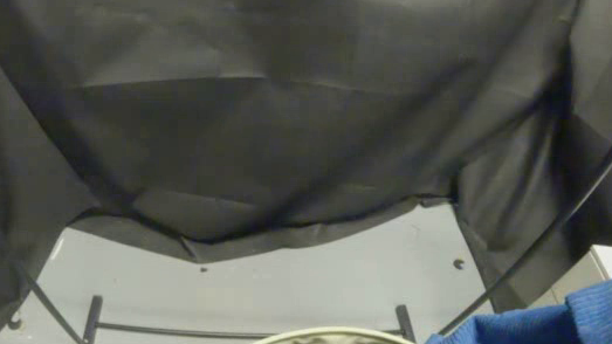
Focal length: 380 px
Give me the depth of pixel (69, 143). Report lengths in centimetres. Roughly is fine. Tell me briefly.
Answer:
Approximately 84 centimetres.
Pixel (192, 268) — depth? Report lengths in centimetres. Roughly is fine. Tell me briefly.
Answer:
Somewhere near 98 centimetres.
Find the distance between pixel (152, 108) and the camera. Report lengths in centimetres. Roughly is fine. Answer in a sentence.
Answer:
I'd estimate 82 centimetres.
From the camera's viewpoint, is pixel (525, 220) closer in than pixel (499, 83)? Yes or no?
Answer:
No
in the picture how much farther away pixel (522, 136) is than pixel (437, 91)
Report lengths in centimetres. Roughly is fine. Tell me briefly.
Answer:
Roughly 20 centimetres farther from the camera.
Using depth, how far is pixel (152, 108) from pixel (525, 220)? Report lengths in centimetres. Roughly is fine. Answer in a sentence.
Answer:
It comes to 123 centimetres.
